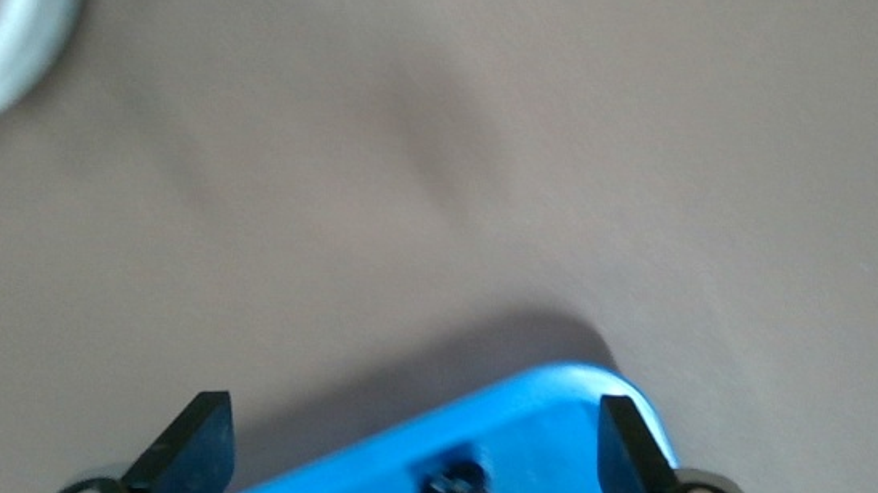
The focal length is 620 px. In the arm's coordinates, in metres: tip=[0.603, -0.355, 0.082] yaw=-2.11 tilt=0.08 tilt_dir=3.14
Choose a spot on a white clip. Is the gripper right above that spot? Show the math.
White clip: at (20, 40)
Spot straight below the gripper: (420, 313)
Gap right in the image ≈ -0.134 m
Gap up in the image ≈ 0.109 m
Image right, in the arm's axes = (cos(yaw), sin(yaw)) = (cos(-2.11), sin(-2.11)) = (-0.513, -0.858)
Image up, in the arm's axes = (-sin(yaw), cos(yaw)) = (0.858, -0.513)
Move = gap right · image right + gap up · image up = -0.134 · (-0.513, -0.858) + 0.109 · (0.858, -0.513) = (0.162, 0.059) m
Target = tip + move = (0.603, -0.355) + (0.162, 0.059) = (0.765, -0.296) m
Distance to move = √(0.162² + 0.059²) = 0.172 m
Lined up (within 0.02 m)? 0.172 ≥ 0.02, so no
